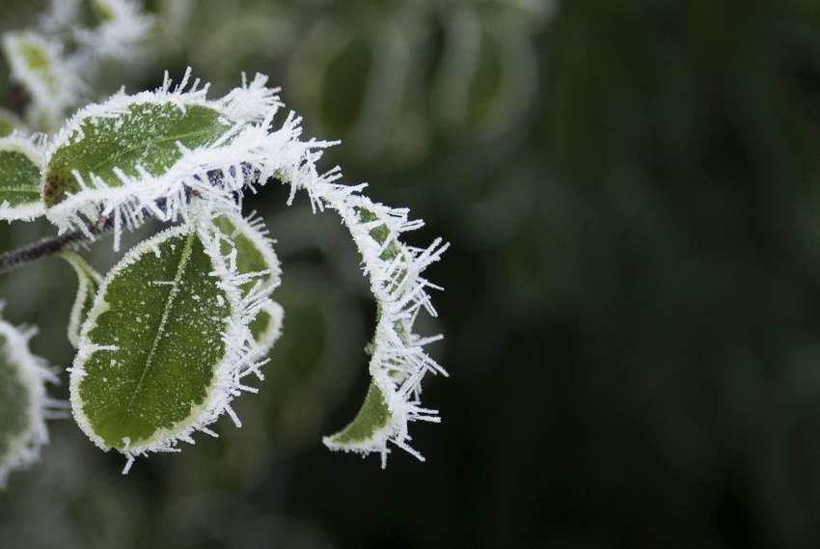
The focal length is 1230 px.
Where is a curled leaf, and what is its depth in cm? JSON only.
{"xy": [393, 314], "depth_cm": 15.9}
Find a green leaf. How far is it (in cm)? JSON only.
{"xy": [152, 347], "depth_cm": 16.5}
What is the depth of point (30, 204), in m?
0.171
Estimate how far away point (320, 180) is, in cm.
16.2
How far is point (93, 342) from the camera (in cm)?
16.2
